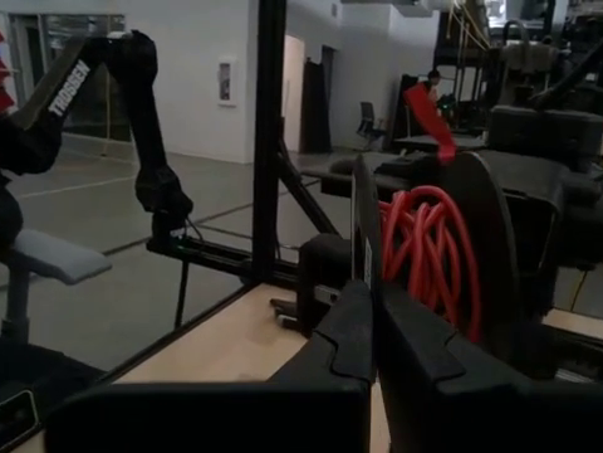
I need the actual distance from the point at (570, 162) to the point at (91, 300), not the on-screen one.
2.44 m
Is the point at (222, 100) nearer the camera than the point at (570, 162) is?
Nope
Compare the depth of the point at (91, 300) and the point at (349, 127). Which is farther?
The point at (349, 127)
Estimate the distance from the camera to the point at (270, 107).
0.66 m
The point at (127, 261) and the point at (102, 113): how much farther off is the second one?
2.50 m
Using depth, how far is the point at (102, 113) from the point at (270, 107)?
5.31 m
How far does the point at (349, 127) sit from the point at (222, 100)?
1.77 m
